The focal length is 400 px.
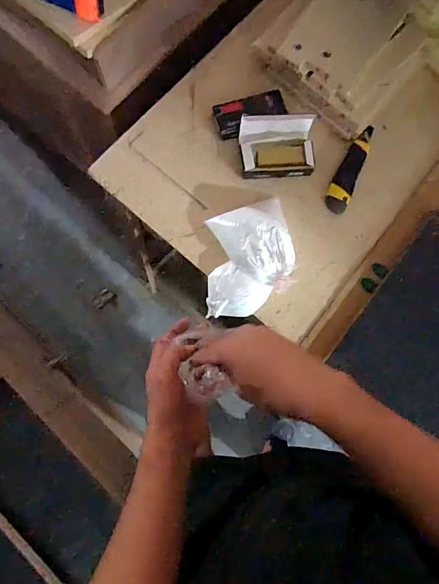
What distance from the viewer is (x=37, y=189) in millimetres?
1492

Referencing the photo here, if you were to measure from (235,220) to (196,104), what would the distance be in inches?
9.28

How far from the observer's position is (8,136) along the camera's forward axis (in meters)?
1.509

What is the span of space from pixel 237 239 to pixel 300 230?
127 mm

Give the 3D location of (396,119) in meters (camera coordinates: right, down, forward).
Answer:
(0.315, -0.307, 0.711)

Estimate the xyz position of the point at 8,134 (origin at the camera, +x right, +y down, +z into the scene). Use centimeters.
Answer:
(-79.6, -59.5, 151.2)

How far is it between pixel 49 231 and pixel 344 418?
1334 mm

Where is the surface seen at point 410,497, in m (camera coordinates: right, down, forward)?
(0.173, 0.187, 0.364)

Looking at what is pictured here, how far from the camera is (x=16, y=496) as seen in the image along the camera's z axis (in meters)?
0.655

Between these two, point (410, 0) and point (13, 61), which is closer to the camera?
point (410, 0)

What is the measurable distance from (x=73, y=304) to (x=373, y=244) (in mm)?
1071

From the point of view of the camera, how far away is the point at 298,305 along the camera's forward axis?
650 mm

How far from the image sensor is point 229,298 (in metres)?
0.627

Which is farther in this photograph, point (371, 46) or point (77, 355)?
point (77, 355)

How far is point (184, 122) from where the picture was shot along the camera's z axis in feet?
2.293

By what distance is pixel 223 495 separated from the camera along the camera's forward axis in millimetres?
416

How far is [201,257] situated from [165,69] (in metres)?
0.425

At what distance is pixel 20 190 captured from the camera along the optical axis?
1.487 meters

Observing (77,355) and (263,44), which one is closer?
(263,44)

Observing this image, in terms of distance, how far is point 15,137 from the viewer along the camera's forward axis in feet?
4.962

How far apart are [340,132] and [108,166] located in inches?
15.84
